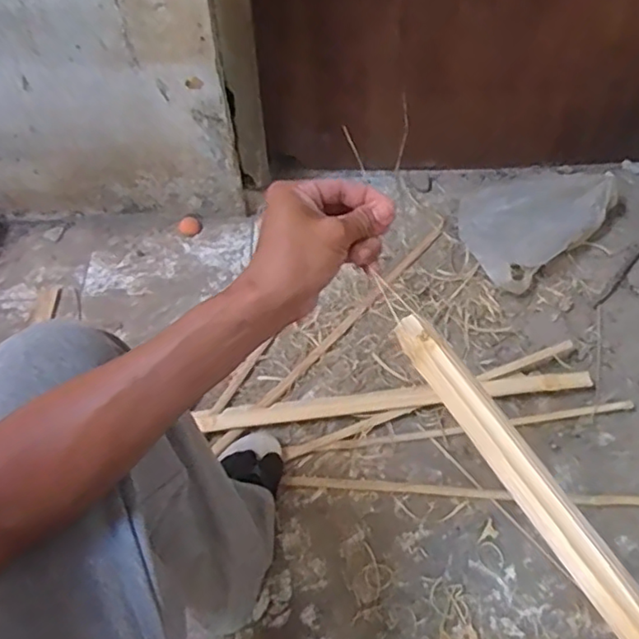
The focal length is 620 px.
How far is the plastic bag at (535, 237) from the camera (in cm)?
113.9
